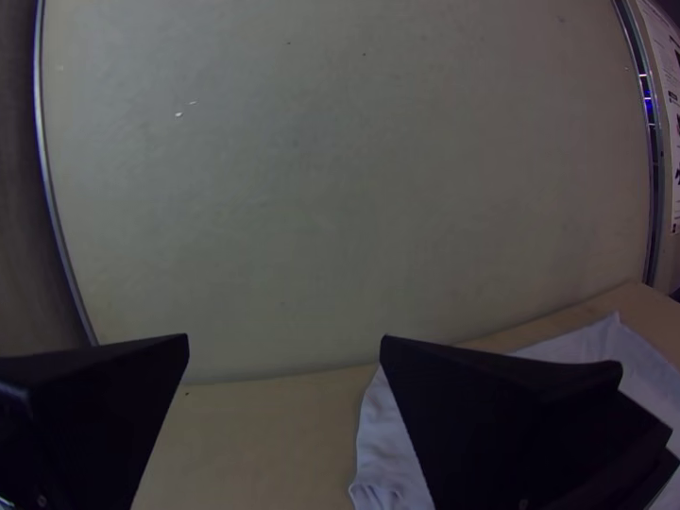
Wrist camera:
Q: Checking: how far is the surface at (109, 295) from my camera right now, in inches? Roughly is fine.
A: ~19 in
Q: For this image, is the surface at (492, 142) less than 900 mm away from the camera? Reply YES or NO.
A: YES
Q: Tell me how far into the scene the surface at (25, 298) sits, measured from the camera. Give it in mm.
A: ~361 mm
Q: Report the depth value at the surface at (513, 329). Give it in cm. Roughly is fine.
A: ~57 cm
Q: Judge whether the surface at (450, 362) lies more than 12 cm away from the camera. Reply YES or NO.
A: NO
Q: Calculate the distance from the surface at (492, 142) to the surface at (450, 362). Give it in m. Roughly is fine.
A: ~0.55 m
